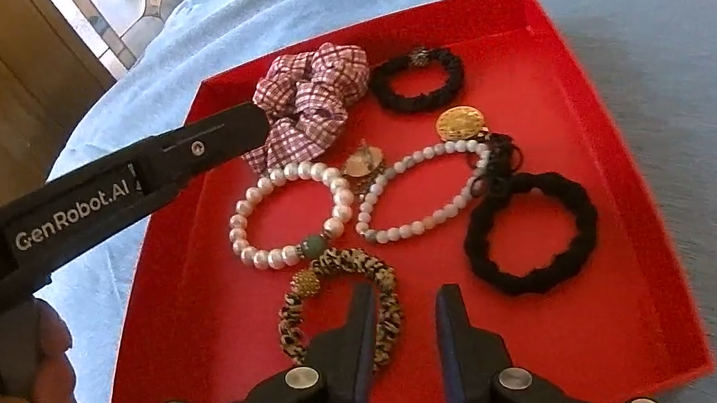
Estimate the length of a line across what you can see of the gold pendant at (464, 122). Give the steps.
True span: about 2.7 cm
Edges: (435, 125), (486, 121)
Apparent span = sqrt((486 - 435)^2 + (125 - 121)^2) = 51 px
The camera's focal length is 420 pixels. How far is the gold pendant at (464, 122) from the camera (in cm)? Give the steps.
Distance = focal length * true span / apparent span = 420 * 2.7 / 51 = 22.2 cm
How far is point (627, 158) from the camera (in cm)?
14.6
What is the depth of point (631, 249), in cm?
15.6
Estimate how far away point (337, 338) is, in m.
0.096
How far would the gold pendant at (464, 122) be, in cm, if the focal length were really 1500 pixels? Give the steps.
Distance = focal length * true span / apparent span = 1500 * 2.7 / 51 = 79.4 cm
